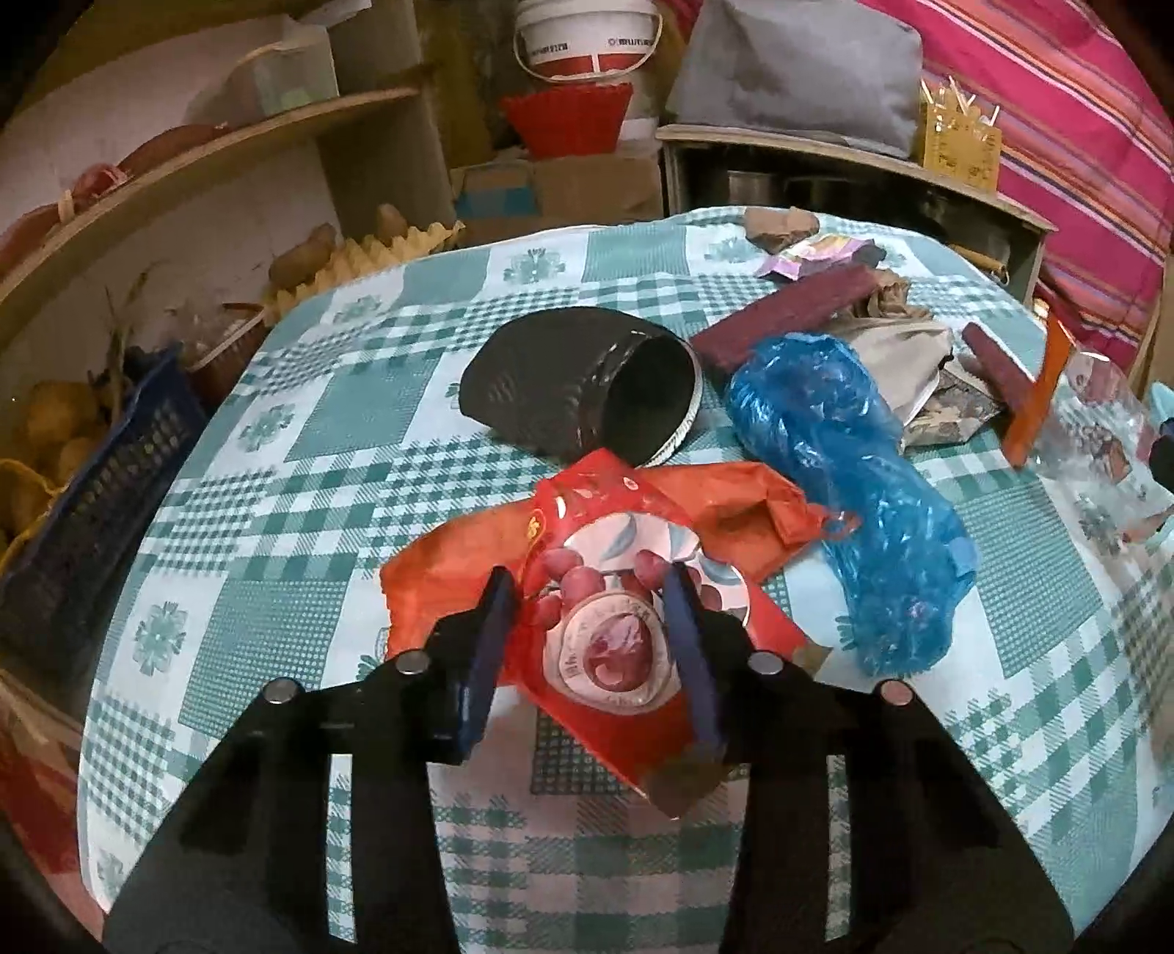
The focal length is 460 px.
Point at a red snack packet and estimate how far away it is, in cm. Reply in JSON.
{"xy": [610, 624], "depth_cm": 10.2}
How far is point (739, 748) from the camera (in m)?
0.059
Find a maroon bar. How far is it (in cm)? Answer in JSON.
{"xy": [786, 312], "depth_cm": 16.2}
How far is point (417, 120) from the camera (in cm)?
52.8
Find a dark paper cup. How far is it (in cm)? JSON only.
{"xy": [588, 381], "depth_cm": 14.7}
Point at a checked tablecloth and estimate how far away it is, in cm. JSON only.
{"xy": [309, 528], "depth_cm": 17.7}
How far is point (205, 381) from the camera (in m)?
0.351
